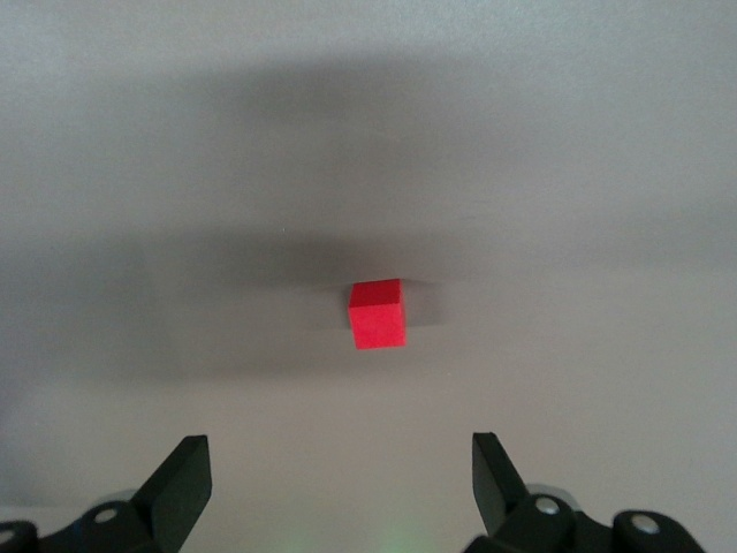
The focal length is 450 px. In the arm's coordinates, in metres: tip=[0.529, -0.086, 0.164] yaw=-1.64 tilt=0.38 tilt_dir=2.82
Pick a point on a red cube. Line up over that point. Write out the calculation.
Red cube: at (377, 302)
Spot straight below the gripper: (376, 249)
Gap right in the image ≈ 0.002 m
Gap up in the image ≈ -0.025 m
Image right, in the arm's axes = (cos(yaw), sin(yaw)) = (cos(-1.64), sin(-1.64)) = (-0.069, -0.998)
Image up, in the arm's axes = (-sin(yaw), cos(yaw)) = (0.998, -0.069)
Move = gap right × image right + gap up × image up = 0.002 × (-0.069, -0.998) + (-0.025) × (0.998, -0.069) = (-0.025, 0.000) m
New position = tip + move = (0.529, -0.086) + (-0.025, 0.000) = (0.504, -0.086) m
Length of the move = √((-0.025)² + 0.000²) = 0.025 m
Lined up already (within 0.02 m)? 0.025 ≥ 0.02, so no
